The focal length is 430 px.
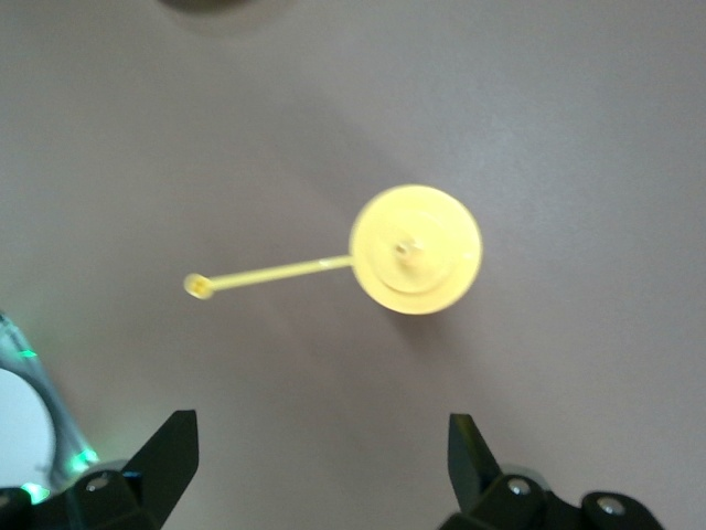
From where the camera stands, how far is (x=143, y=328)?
43.5 centimetres

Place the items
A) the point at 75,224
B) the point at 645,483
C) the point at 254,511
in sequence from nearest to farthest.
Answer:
1. the point at 645,483
2. the point at 254,511
3. the point at 75,224

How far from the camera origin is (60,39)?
1.424 feet

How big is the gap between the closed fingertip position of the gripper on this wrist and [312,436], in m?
0.257

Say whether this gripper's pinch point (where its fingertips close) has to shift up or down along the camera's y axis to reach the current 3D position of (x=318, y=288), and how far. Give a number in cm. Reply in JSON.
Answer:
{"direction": "up", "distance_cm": 4.0}

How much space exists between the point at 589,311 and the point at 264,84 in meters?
0.338

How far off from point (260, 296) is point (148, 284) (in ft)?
0.408

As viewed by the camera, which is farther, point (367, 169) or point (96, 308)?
point (96, 308)

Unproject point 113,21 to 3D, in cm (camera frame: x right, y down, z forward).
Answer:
(-24.0, -24.3, 41.8)

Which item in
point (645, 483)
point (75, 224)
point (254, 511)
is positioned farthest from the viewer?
point (75, 224)

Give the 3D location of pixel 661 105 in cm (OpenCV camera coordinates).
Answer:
(22.6, -11.9, 31.3)

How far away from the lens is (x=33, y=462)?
1.483 ft

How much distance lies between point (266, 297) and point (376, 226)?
0.227 metres

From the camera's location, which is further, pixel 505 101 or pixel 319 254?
pixel 319 254

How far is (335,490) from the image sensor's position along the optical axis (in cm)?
39.7

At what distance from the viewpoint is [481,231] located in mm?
350

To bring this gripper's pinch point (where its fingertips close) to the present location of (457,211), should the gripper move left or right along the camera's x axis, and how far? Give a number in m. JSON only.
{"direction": "right", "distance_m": 0.058}

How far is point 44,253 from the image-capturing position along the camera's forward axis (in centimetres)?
45.8

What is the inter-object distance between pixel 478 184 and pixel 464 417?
248 mm

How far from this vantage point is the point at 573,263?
1.099 ft

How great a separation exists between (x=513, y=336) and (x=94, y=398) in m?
0.433

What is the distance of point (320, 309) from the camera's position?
0.388 metres

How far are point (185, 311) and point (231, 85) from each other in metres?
0.221

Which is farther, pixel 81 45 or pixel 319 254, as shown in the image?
pixel 81 45

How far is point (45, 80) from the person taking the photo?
442 millimetres

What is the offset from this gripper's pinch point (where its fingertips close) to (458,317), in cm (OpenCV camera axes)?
(9.7, -1.7, 19.6)

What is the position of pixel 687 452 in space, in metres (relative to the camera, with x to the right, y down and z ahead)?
(0.255, 0.142, 0.325)
